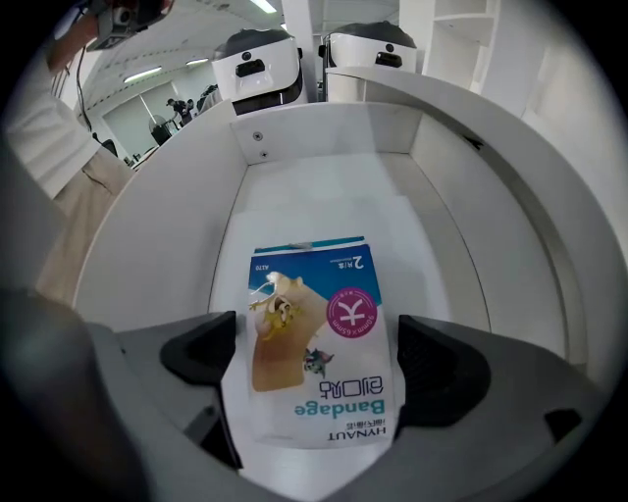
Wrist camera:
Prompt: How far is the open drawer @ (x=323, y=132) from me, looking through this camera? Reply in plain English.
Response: The estimated depth of the open drawer @ (x=323, y=132) from the camera is 19.0 cm.

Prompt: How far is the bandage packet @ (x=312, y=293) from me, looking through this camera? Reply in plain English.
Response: The estimated depth of the bandage packet @ (x=312, y=293) from the camera is 9.0 cm.

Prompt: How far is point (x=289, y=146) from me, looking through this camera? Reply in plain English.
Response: The estimated depth of point (x=289, y=146) from the camera is 20.5 cm.

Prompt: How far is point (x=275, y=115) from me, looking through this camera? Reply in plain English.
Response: The estimated depth of point (x=275, y=115) from the camera is 16.1 cm.

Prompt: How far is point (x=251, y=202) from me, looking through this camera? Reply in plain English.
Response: The estimated depth of point (x=251, y=202) from the camera is 17.9 cm.

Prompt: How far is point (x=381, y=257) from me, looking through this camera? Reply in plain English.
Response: The estimated depth of point (x=381, y=257) from the camera is 12.3 cm.

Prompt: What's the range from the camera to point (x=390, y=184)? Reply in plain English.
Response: From where the picture was taken, point (x=390, y=184) is about 17.6 cm away.

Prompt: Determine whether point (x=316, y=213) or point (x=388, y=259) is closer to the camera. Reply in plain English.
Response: In the comparison between point (x=316, y=213) and point (x=388, y=259), the closer to the camera is point (x=388, y=259).

